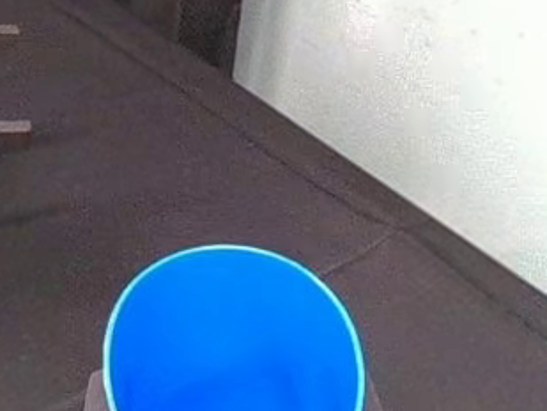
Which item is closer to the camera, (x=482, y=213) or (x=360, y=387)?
(x=360, y=387)

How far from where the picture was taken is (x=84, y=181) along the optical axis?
510mm

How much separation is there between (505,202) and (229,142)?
1.211 ft

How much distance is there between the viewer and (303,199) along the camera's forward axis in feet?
1.731

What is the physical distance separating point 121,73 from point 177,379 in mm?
506

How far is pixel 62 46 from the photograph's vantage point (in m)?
0.682

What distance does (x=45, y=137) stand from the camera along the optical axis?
548mm

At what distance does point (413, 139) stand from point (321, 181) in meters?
0.359

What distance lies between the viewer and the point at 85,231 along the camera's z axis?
1.528ft

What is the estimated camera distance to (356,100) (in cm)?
93.5

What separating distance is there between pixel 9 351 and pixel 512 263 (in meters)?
0.606

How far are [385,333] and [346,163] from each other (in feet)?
0.591

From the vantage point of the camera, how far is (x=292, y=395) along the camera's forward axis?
19.0 centimetres

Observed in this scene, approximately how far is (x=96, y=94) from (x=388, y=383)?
367mm

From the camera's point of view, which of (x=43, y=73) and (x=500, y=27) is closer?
(x=43, y=73)

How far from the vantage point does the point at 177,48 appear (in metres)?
0.710

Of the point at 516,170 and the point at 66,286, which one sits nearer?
the point at 66,286

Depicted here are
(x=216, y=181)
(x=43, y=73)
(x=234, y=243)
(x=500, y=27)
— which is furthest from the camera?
(x=500, y=27)

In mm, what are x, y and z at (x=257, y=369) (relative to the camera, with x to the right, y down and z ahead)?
(-5, 44, 192)

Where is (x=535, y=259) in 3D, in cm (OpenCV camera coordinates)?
(27.9, 5.7, 79.5)

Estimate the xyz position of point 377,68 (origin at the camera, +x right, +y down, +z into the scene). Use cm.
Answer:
(12.8, -17.2, 89.0)

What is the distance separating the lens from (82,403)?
35.8 cm

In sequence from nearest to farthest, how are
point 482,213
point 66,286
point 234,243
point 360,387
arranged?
1. point 360,387
2. point 66,286
3. point 234,243
4. point 482,213
